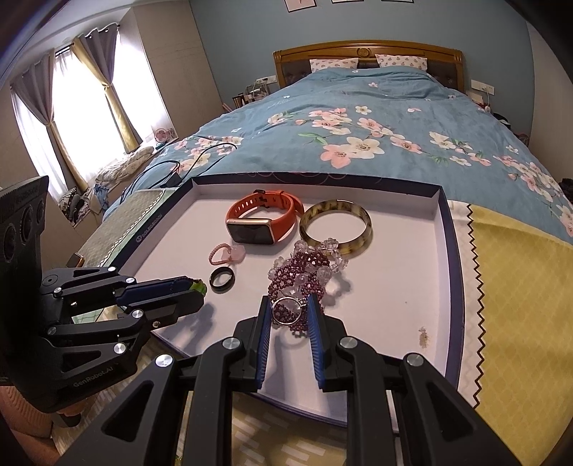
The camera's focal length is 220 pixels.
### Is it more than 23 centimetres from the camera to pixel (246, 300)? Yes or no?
no

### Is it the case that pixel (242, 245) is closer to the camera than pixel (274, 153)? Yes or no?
yes

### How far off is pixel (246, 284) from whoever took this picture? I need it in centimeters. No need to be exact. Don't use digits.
seventeen centimetres

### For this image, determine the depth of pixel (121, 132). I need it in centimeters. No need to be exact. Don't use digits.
one hundred sixty-three centimetres

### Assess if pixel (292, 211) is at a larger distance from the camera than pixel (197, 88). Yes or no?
no

